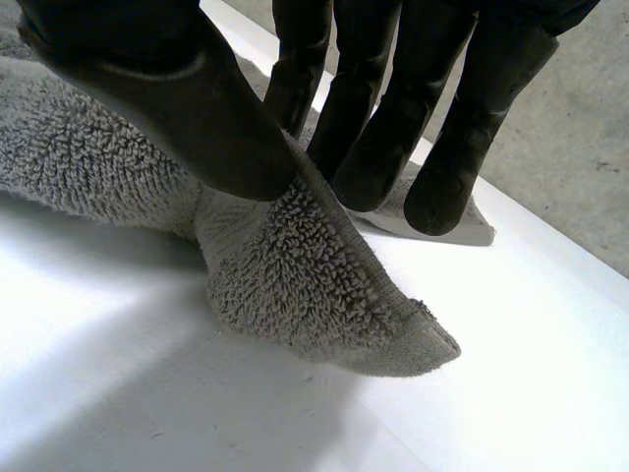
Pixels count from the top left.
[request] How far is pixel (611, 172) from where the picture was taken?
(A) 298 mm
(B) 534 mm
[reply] (B)
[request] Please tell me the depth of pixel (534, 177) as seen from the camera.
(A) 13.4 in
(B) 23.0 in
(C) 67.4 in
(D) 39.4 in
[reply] (B)
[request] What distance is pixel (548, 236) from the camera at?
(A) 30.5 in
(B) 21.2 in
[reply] (B)
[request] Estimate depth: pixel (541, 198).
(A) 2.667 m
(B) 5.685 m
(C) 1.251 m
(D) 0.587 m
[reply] (D)
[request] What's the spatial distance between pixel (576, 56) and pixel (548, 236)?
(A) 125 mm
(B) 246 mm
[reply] (B)
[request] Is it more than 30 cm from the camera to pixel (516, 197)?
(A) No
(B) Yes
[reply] (B)
